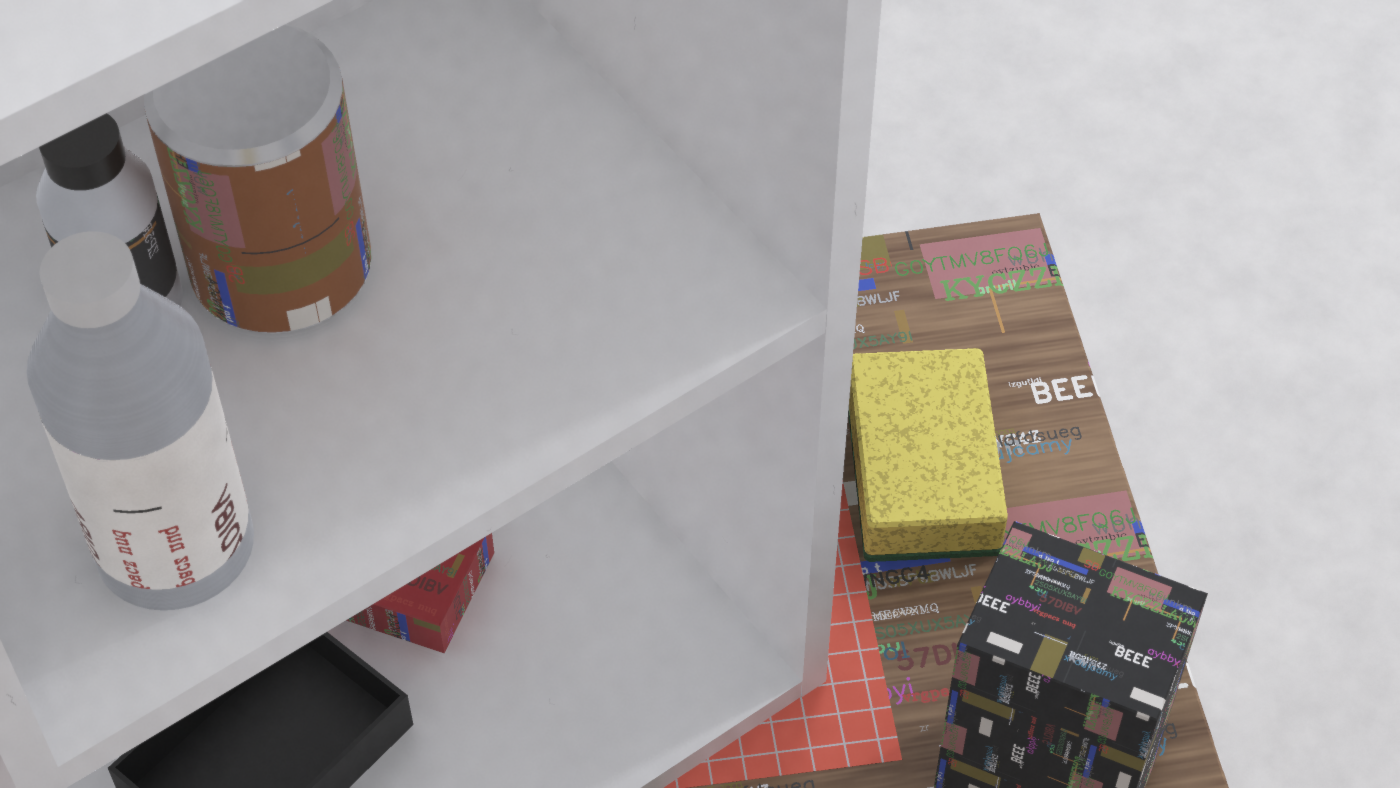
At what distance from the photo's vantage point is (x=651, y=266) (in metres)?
1.02

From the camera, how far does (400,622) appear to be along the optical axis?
125.5cm

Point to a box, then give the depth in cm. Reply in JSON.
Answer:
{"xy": [1065, 670], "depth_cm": 108.7}

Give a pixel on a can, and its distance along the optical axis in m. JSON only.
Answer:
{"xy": [264, 183], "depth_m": 0.924}

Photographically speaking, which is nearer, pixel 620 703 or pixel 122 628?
pixel 122 628

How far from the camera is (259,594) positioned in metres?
0.93

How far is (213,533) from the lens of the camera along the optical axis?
902mm

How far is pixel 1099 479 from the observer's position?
1347 millimetres

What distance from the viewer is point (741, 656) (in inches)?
49.79

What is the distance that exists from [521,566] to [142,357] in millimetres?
490

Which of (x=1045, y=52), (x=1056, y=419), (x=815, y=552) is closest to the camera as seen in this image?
(x=815, y=552)

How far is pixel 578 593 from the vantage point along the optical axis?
128.7 centimetres

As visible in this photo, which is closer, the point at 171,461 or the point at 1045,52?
the point at 171,461

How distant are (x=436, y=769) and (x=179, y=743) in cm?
12.8

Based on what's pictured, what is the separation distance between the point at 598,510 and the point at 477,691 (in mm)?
123

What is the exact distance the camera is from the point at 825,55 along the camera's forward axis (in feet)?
2.95

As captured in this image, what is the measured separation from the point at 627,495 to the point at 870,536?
0.13 meters

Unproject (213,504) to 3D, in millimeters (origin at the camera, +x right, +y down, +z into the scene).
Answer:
(-174, 39, 892)

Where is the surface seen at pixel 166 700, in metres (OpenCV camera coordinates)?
(-0.193, 0.111, 0.904)
